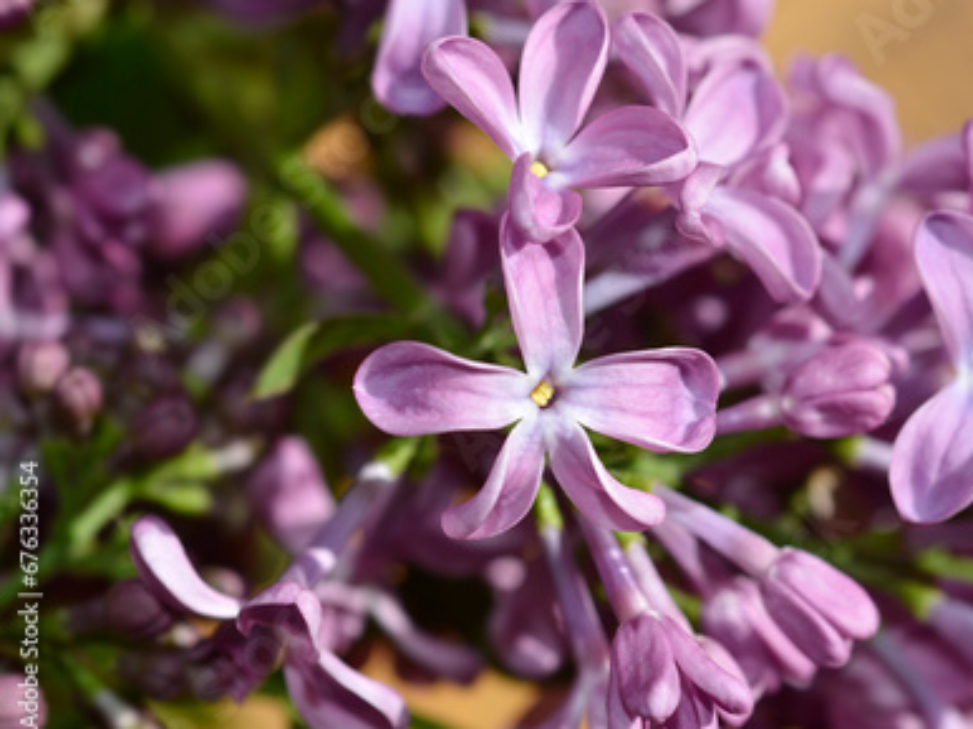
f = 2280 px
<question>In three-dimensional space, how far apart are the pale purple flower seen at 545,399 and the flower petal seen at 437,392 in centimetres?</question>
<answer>roughly 0.6 cm</answer>
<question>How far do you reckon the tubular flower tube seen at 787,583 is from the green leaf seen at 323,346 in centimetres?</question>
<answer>roughly 2.9 cm</answer>
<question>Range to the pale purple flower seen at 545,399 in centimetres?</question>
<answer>roughly 11.3 cm</answer>
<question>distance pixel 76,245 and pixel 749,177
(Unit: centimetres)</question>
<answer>roughly 4.8 cm</answer>
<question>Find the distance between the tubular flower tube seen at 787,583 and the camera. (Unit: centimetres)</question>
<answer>roughly 12.0 cm</answer>
